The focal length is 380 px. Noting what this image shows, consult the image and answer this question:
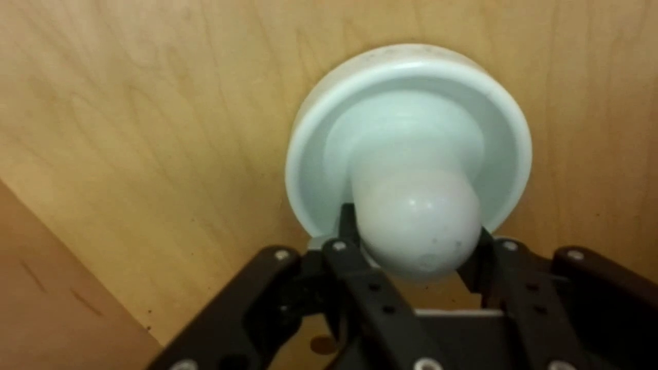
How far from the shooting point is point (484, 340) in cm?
8.7

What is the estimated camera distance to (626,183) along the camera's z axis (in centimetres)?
18.3

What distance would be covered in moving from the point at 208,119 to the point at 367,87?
0.07 meters

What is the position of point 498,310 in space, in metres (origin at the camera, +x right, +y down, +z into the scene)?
(0.045, 0.033, 0.101)

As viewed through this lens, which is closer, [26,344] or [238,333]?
[238,333]

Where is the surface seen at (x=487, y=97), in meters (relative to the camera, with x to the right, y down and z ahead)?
(0.057, -0.033, 0.139)

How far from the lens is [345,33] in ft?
0.49

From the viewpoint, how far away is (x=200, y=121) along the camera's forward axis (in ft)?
0.56

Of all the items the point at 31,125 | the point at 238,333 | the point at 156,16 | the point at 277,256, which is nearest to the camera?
the point at 238,333

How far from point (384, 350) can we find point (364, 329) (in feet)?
0.04

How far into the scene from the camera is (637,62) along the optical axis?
0.501ft

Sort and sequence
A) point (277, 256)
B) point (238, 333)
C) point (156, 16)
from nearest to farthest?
point (238, 333) → point (277, 256) → point (156, 16)

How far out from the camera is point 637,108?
0.16 meters

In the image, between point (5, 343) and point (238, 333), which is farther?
point (5, 343)

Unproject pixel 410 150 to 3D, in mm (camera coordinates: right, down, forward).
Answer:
(31, -14, 146)

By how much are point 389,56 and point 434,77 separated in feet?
0.06

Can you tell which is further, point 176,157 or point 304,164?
point 176,157

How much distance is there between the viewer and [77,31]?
0.15 meters

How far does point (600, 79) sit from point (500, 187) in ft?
0.20

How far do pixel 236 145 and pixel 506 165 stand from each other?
0.389 feet

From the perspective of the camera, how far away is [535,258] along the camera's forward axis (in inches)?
5.01

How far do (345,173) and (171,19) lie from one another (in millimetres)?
92

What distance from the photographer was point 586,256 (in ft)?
0.39
